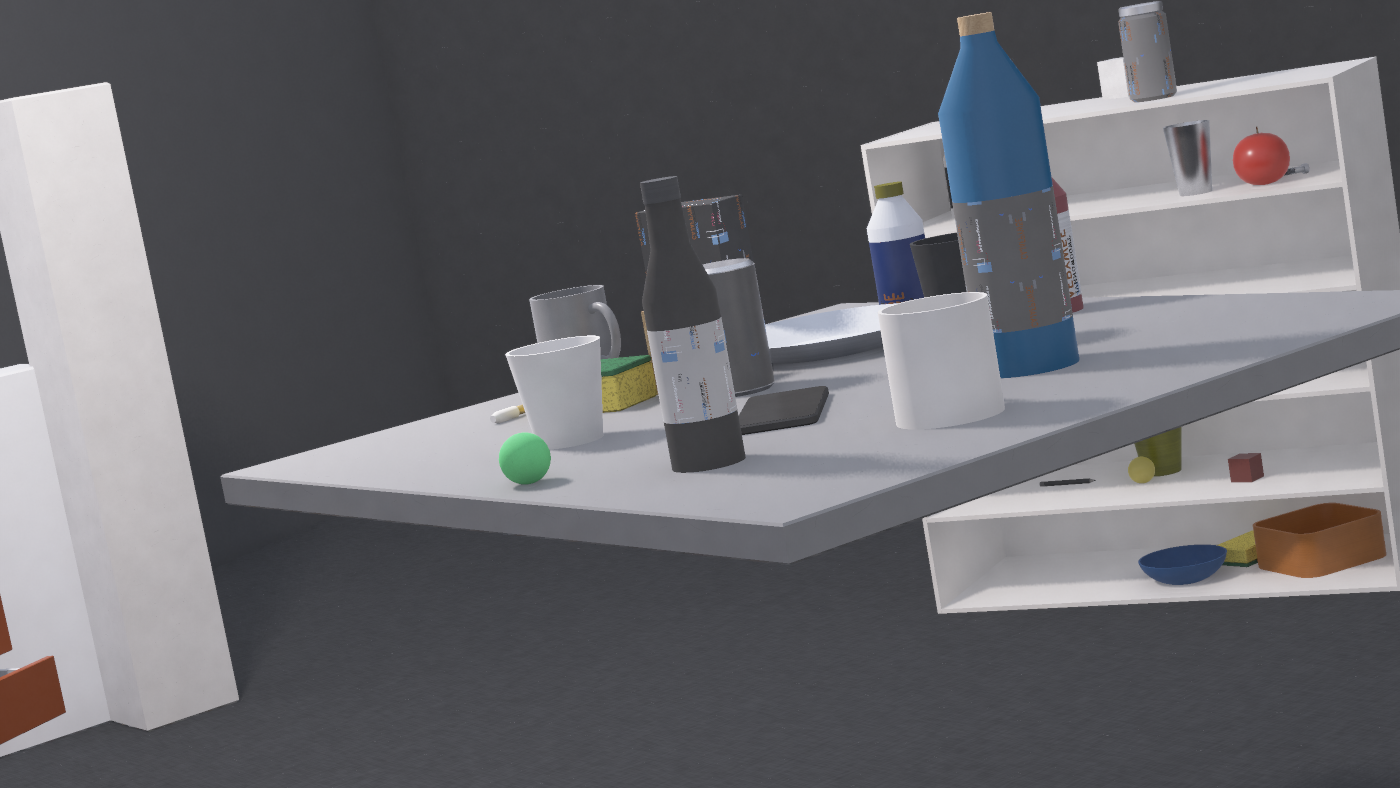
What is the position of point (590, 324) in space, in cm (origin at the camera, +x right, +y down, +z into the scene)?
(-11.3, -7.1, 255.3)

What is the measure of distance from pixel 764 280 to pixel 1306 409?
2115 mm

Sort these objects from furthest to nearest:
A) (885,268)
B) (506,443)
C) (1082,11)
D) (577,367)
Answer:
(1082,11), (885,268), (577,367), (506,443)

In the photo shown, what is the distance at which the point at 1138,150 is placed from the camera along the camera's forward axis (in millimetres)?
4022

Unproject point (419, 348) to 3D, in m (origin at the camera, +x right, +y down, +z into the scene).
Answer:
(-0.710, -0.115, 6.289)

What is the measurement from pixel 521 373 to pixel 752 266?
0.853 feet

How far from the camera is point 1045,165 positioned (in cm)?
213.7

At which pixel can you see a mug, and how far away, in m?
[941,360], 1.961 m

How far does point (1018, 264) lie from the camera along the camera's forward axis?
2128 millimetres

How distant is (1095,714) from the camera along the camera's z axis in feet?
10.933

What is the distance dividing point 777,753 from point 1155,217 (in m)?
1.182

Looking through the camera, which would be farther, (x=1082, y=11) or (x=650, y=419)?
(x=1082, y=11)

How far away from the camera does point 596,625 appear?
4.334 meters

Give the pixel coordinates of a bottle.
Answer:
(687,341)

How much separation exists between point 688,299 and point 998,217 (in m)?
0.328

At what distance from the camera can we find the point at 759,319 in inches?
91.09

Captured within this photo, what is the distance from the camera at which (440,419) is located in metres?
2.506

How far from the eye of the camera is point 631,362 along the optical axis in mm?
2370

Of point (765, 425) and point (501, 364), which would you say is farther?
point (501, 364)
